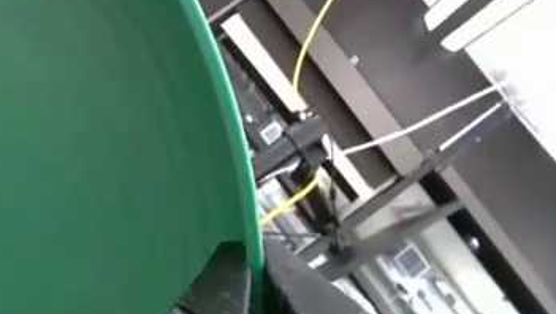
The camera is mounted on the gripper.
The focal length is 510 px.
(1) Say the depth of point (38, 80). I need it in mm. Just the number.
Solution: 130
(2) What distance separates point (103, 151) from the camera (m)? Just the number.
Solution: 0.131
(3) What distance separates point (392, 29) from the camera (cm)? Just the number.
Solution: 319.2
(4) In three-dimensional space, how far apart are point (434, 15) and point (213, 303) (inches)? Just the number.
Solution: 92.0
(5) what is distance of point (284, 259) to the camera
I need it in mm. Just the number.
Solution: 89
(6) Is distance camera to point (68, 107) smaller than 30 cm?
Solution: Yep
